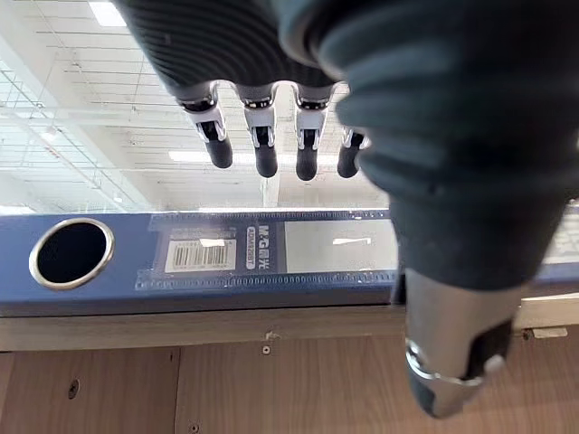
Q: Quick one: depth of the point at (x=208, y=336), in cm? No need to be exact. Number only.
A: 14
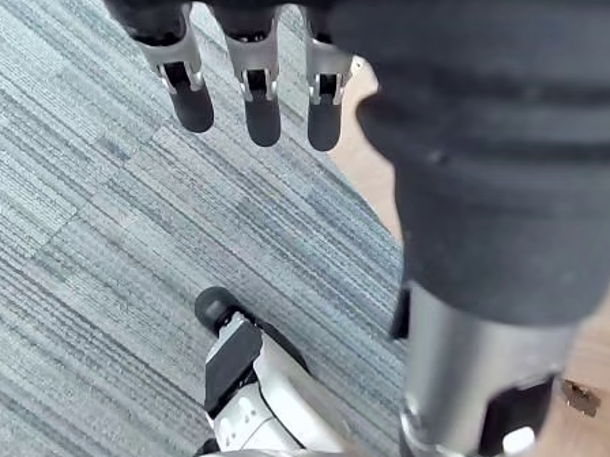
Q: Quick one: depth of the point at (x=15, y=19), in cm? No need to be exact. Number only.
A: 56
